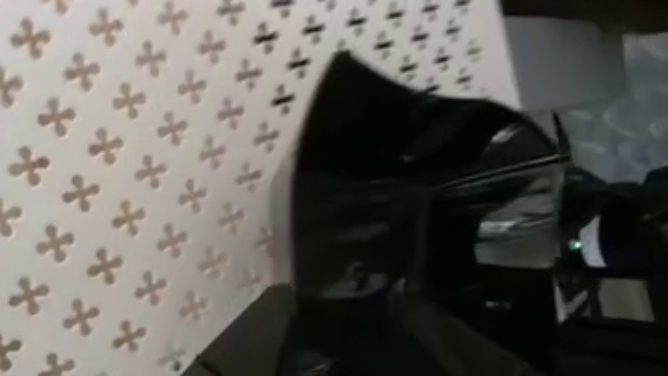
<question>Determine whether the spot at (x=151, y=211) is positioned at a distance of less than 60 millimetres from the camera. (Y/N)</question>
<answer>N</answer>
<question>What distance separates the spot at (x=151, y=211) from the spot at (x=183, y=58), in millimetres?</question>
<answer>36 millimetres</answer>
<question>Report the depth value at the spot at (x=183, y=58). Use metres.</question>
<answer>0.136 metres</answer>
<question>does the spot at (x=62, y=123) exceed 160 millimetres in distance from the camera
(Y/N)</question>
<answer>N</answer>
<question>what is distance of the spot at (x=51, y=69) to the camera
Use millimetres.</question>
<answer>117 millimetres</answer>
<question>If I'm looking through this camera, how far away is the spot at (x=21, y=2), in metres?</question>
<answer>0.115 metres</answer>
